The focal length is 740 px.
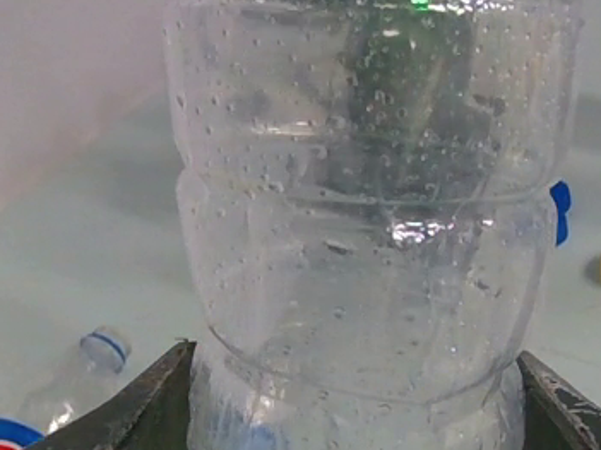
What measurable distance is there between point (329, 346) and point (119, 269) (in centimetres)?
48.6

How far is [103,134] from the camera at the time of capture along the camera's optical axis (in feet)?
2.520

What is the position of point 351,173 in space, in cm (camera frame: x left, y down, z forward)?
(-0.8, -0.7, 10.9)

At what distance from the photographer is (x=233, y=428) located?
0.120 metres

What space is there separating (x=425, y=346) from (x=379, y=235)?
0.019 metres

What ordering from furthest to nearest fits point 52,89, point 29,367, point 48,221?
1. point 52,89
2. point 48,221
3. point 29,367

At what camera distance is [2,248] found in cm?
64.9

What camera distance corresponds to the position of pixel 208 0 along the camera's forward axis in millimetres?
109

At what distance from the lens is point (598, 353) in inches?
15.39

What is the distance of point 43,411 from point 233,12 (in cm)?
37.5

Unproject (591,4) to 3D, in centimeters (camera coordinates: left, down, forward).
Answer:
(-28.2, -21.4, 70.3)

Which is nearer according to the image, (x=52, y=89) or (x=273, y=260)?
(x=273, y=260)

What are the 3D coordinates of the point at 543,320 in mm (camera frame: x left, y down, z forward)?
(-144, 57, 420)

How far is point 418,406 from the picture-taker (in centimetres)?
11.4

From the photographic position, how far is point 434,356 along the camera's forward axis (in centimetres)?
11.4

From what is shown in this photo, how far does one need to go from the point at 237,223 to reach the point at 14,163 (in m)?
0.666

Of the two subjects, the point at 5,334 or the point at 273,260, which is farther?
the point at 5,334

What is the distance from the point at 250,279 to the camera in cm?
11.6

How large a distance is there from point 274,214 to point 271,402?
30mm

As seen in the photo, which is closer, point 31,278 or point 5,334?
point 5,334

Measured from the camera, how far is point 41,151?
74.5 cm

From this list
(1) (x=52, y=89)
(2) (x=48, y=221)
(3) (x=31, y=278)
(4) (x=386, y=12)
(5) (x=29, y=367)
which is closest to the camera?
(4) (x=386, y=12)

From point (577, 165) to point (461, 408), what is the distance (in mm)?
449
